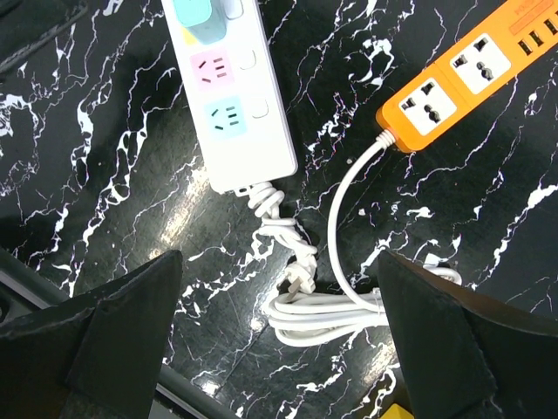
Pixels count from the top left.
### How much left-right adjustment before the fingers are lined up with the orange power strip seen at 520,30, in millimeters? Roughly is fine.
Right 182 mm.

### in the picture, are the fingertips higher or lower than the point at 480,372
Higher.

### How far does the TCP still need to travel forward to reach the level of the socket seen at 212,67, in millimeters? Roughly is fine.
Approx. 200 mm.

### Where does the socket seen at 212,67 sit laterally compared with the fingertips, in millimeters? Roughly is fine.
Left 57 mm.

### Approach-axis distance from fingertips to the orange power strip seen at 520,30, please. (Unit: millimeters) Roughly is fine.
Approx. 188 mm.

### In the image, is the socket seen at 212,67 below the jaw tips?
No.

